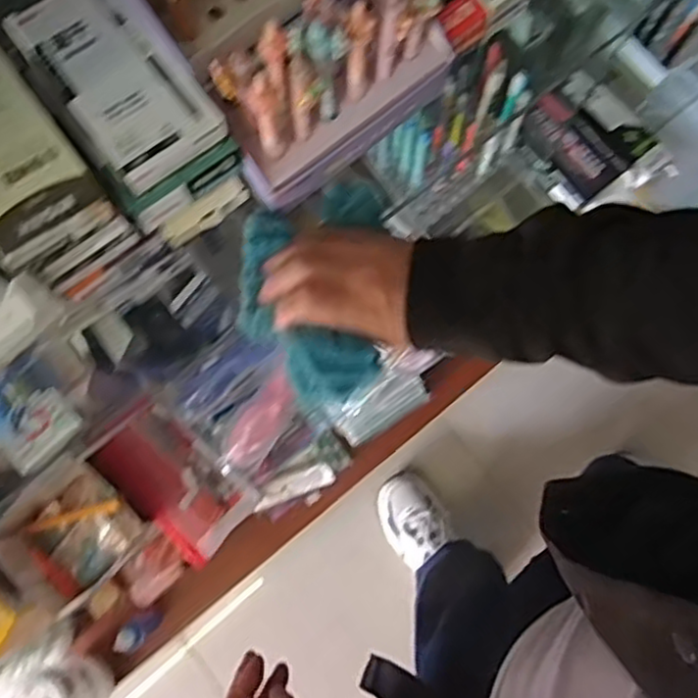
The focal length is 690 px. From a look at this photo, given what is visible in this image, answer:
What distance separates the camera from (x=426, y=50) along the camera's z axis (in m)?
0.483

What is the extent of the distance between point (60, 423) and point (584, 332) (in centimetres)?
47.4

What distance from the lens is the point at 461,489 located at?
4.232 feet

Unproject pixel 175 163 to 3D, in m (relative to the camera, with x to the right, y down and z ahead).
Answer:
(-0.108, -0.116, 0.417)

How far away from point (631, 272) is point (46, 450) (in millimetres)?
515

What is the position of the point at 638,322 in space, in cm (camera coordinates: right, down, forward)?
(15.1, -1.5, 36.7)

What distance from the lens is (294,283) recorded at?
1.501 ft

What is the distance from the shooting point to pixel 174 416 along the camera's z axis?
83.8cm

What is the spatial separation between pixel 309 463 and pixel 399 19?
0.831 m

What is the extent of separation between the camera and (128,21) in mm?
427

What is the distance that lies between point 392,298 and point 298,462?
727 millimetres

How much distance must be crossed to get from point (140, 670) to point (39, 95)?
3.363 feet

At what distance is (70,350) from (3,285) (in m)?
0.265

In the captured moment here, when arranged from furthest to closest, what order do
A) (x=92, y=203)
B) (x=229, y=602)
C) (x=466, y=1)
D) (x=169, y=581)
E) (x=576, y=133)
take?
(x=229, y=602) > (x=169, y=581) > (x=576, y=133) > (x=466, y=1) > (x=92, y=203)

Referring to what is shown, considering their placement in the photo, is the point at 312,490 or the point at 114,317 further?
the point at 312,490

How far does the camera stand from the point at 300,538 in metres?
1.385

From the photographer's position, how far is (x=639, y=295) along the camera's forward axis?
0.362m

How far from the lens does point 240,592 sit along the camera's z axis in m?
1.332

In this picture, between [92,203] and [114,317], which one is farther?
[114,317]

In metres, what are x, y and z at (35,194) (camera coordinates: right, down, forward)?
(-0.191, -0.095, 0.409)

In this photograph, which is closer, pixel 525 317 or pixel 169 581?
pixel 525 317

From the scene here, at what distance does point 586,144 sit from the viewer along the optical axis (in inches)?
32.97

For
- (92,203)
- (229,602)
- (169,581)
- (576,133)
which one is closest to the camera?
(92,203)
